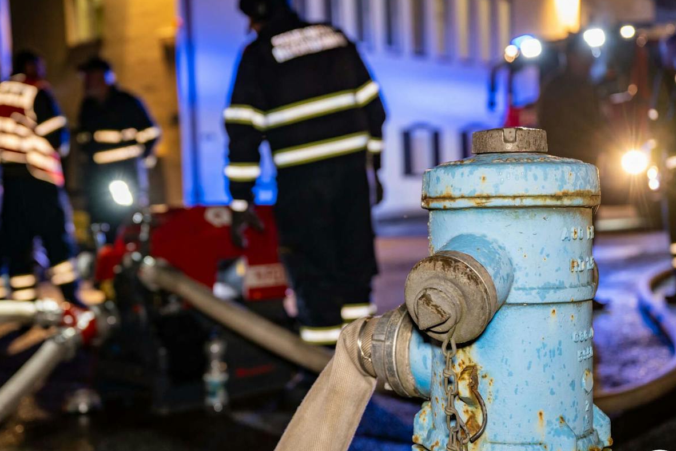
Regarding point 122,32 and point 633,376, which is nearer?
point 633,376

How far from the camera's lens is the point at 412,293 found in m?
1.42

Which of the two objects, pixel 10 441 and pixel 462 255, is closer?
pixel 462 255

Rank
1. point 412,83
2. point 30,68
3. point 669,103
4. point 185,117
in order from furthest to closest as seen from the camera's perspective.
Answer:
point 412,83 → point 185,117 → point 30,68 → point 669,103

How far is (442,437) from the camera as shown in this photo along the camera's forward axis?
156 cm

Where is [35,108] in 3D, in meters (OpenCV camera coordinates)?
(-2.36, -0.91, 6.40)

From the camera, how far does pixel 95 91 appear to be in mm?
7069

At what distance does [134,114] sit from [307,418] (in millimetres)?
5751

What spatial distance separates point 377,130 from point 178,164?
11951 mm

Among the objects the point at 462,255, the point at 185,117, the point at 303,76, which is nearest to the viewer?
the point at 462,255

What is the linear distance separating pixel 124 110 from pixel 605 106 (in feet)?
20.4

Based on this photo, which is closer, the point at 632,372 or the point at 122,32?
the point at 632,372

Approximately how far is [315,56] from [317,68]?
0.06 meters

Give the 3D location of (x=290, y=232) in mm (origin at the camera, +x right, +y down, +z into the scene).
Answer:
(-232, 35, 4002)

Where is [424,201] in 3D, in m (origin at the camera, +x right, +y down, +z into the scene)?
(0.17, -0.05, 1.65)

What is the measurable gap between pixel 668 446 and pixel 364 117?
203cm

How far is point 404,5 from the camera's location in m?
20.7

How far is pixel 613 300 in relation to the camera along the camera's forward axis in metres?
6.43

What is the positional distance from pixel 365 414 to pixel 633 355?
1742 mm

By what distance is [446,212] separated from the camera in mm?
1587

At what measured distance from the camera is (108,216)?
7.22m

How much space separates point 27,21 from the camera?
17771mm

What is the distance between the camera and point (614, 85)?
11508mm
